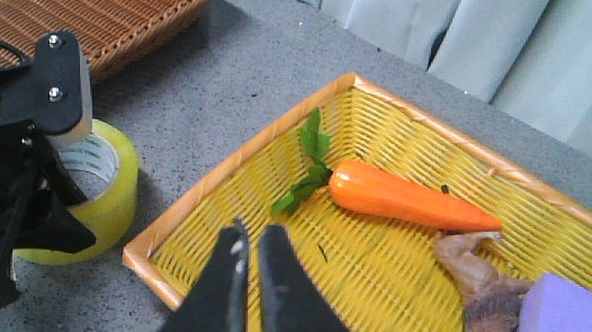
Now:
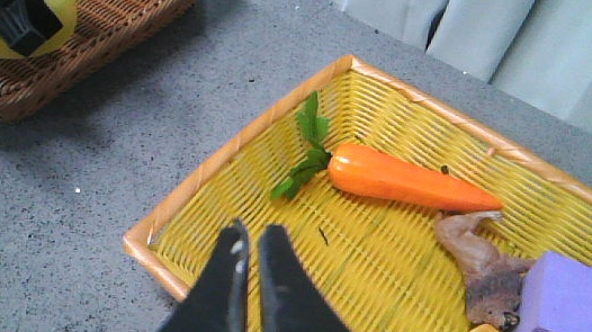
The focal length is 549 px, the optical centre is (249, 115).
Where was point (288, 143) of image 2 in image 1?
[290, 158]
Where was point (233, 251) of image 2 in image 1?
on the gripper
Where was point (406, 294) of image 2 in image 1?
[405, 312]
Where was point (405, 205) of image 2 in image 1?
[405, 223]
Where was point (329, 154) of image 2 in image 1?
[329, 171]
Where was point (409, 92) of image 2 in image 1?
[410, 111]
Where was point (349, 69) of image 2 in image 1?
[351, 86]
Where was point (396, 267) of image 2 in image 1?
[395, 285]
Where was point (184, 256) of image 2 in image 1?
[183, 269]
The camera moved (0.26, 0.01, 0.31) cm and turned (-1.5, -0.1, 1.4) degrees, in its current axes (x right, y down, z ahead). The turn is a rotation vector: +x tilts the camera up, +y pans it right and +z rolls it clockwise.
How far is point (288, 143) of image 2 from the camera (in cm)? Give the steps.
Match in image 1: (290, 158)
Lens distortion: small
Corrected for the turn = (290, 158) rotated by (1.5, 0.1, -1.4) degrees = (292, 143)
Disparity in x = 292 - 288 = 4 px, too small to triangulate
Estimated depth ≈ 46.3 cm
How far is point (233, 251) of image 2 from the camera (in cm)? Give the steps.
Match in image 1: it moves with the camera, so can't triangulate
Estimated depth ≈ 9.8 cm
